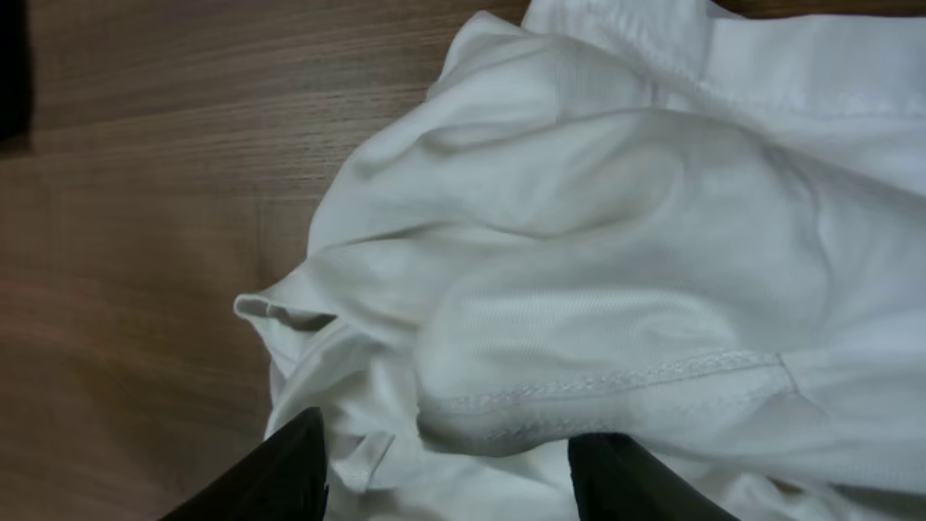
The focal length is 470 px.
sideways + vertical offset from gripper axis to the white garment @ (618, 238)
33 mm to the right; 35 mm up
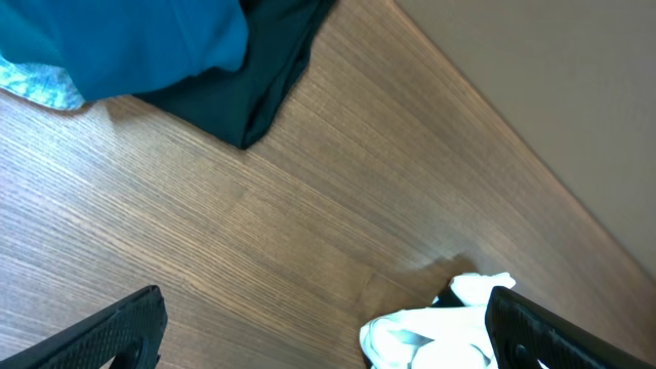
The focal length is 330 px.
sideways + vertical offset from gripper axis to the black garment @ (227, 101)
80 mm to the left; 16 mm up
